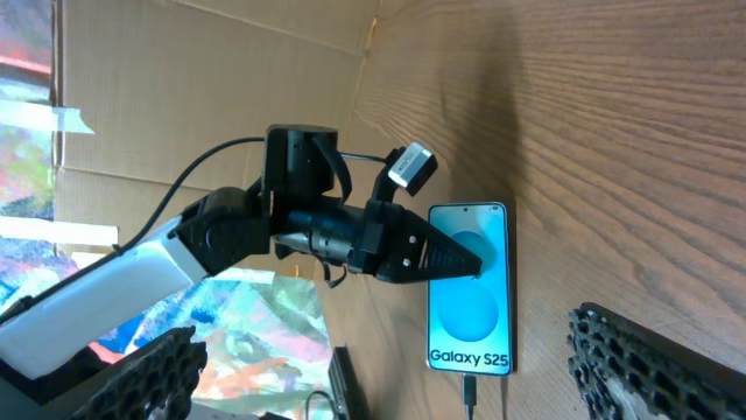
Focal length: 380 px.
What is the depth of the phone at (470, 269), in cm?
33.3
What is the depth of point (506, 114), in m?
0.365
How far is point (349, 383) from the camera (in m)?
0.617
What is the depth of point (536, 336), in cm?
29.0
